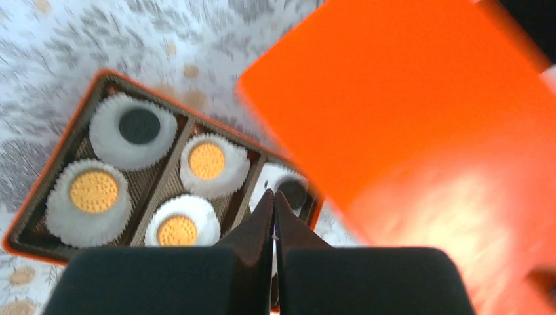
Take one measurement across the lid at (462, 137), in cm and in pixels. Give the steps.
Physical size ≈ 18.3 cm
Edges: (351, 229), (538, 75)
Size in the image = √((538 − 351)² + (229 − 75)²) = 242 px
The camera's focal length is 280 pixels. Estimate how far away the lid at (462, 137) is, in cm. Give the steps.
Depth = focal length × physical size ÷ size in the image = 280 × 18.3 ÷ 242 = 21.2 cm
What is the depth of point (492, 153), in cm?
21.6
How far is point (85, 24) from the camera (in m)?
0.328
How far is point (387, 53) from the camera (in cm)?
21.8
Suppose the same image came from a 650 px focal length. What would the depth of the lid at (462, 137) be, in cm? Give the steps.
Depth = focal length × physical size ÷ size in the image = 650 × 18.3 ÷ 242 = 49.2 cm
